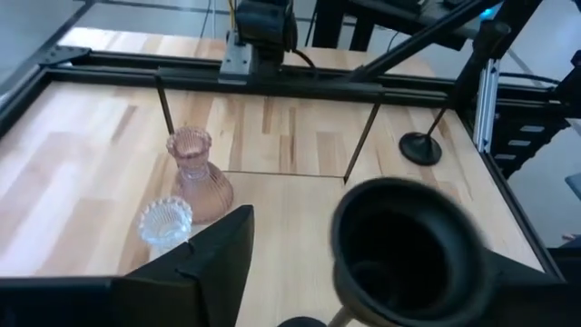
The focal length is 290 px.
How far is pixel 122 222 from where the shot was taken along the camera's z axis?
1.140ft

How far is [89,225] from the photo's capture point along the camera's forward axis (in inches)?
13.41

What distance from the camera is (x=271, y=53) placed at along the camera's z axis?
1.548 feet

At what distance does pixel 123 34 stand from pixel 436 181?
0.656m

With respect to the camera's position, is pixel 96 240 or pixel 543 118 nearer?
pixel 96 240

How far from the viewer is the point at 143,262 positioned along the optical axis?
32.2 centimetres

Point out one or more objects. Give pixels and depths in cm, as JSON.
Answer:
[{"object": "black candle stick holder", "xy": [409, 241], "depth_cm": 8.5}]

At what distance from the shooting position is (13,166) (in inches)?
14.97

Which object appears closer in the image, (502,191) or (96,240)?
(96,240)

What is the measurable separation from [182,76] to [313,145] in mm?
261

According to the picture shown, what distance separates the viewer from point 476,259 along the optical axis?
6.5 centimetres

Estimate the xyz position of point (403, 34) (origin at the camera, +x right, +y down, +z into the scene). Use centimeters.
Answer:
(27.5, -32.6, 72.8)

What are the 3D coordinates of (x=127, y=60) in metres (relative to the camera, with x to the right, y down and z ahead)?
(-0.301, -0.191, 0.529)

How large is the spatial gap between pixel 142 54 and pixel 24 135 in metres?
0.232

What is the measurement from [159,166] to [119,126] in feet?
0.351

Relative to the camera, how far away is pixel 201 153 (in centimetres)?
26.0

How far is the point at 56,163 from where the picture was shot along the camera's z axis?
15.37 inches
